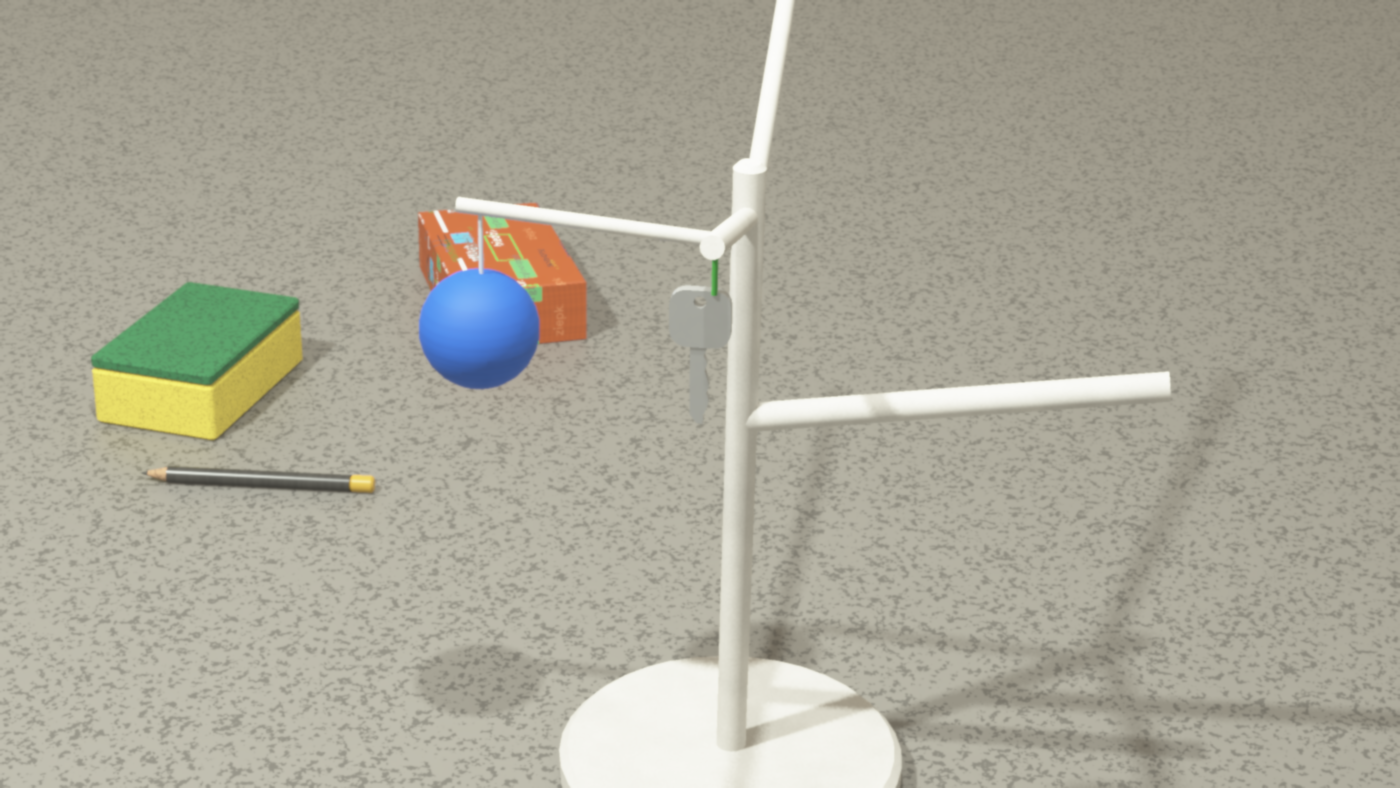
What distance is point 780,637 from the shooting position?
0.984 meters

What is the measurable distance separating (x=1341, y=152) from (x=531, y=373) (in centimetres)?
63.0

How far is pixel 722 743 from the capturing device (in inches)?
34.75

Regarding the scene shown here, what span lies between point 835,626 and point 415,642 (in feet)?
0.581

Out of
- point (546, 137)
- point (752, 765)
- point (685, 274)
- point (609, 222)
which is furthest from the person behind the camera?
point (546, 137)

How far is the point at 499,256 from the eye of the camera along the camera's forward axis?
4.149 feet

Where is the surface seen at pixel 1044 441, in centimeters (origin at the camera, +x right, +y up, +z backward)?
(17.0, -2.3, -115.5)

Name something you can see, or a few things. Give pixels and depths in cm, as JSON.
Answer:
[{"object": "pen", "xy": [264, 479], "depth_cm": 108.9}, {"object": "ball", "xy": [479, 328], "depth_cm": 80.6}]

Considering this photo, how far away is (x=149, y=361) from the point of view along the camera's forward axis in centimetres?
113.1

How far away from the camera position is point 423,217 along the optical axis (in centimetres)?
131.4

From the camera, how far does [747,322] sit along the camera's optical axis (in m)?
0.806

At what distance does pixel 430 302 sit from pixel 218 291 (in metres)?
0.422

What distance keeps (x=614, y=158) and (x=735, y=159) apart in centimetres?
7.8

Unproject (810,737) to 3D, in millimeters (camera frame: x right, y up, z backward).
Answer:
(42, -131, -893)

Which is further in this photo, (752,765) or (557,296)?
(557,296)

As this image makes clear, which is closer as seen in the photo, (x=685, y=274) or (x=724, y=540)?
(x=724, y=540)

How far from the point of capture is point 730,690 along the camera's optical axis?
34.30 inches

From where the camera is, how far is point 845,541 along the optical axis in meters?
1.060
